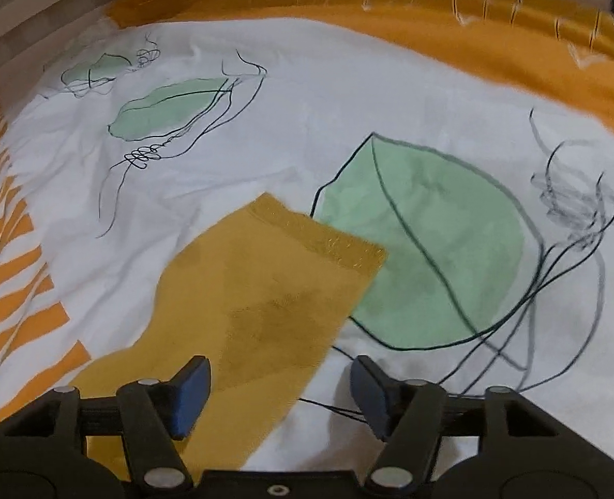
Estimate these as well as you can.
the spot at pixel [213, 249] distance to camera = 17.7cm
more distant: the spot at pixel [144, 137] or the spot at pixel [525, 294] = The spot at pixel [144, 137]
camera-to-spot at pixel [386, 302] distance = 15.0cm
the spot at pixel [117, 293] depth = 18.7cm
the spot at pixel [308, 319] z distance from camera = 15.2cm
